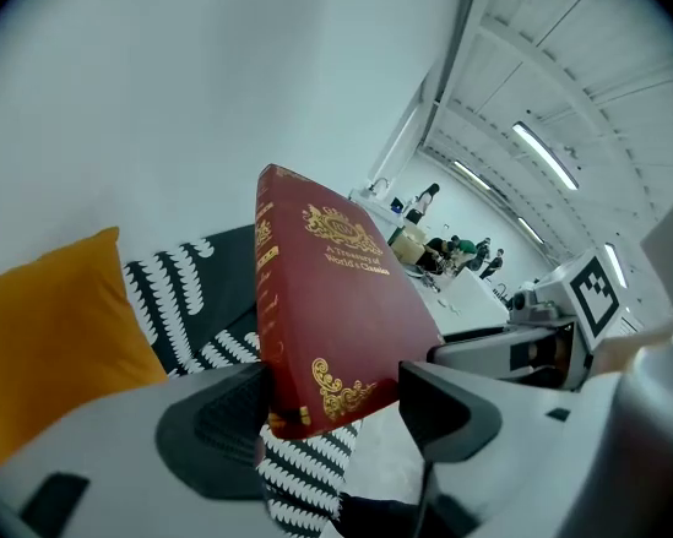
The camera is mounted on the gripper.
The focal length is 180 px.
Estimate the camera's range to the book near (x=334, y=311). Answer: 10 centimetres
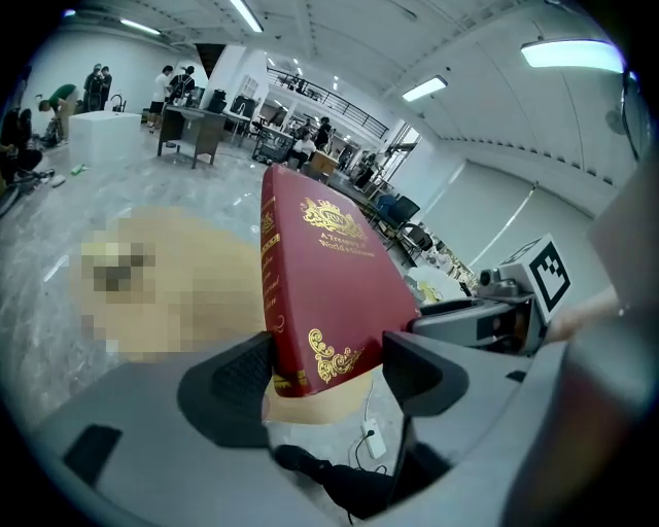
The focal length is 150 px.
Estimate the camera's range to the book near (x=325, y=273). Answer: 10 centimetres
